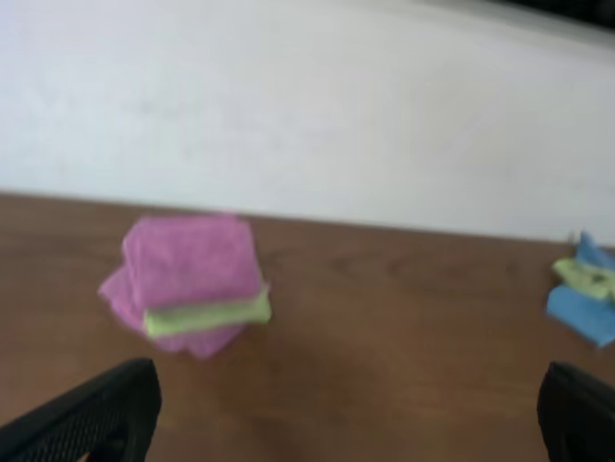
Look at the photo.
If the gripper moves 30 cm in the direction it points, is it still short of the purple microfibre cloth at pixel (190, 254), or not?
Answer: yes
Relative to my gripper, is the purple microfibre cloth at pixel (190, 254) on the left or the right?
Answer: left
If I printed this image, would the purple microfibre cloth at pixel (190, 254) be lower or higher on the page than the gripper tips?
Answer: higher
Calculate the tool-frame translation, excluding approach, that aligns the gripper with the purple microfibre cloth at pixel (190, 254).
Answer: left: 18.9 cm / down: 17.5 cm
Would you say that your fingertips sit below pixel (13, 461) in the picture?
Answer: no
